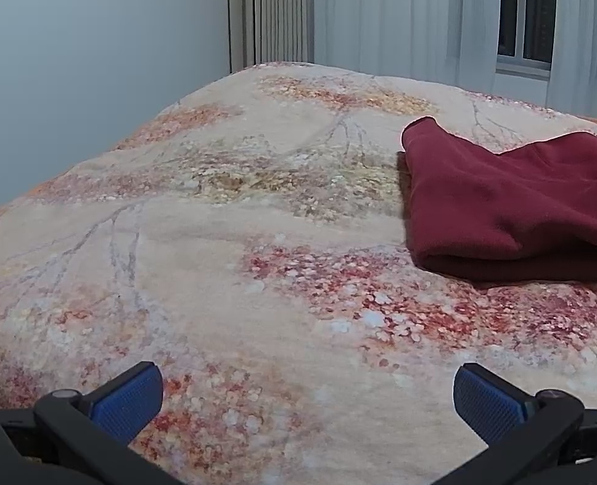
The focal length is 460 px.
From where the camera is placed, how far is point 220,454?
6.91 inches

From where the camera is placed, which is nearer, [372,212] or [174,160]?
[372,212]

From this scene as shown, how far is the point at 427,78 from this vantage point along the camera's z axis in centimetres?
256.8

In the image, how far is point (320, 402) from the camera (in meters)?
0.190

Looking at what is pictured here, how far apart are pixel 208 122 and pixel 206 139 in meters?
0.076

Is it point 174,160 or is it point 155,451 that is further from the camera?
point 174,160

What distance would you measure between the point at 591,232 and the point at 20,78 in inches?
60.47

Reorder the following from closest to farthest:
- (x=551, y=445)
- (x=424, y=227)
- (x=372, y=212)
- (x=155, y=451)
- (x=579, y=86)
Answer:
(x=551, y=445) → (x=155, y=451) → (x=424, y=227) → (x=372, y=212) → (x=579, y=86)

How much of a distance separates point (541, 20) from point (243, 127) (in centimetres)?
331.8

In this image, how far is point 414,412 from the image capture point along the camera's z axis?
186mm

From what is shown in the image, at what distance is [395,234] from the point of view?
0.347 m

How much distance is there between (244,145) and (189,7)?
204.0cm

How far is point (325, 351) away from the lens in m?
0.213

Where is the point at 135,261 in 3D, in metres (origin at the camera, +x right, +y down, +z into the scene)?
(-0.110, 0.012, 0.296)

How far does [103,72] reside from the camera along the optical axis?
5.295 ft

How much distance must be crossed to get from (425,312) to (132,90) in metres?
1.900

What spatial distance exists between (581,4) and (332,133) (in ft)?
8.545

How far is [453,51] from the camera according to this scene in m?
2.465

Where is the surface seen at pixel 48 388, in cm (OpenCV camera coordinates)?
(-12.6, 7.2, 19.6)

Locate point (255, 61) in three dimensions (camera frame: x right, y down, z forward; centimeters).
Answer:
(-27.7, -114.3, 272.8)

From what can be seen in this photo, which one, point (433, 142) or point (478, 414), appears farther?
point (433, 142)

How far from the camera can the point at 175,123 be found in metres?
0.663

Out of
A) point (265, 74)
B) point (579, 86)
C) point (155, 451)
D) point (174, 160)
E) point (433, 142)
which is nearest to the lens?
point (155, 451)
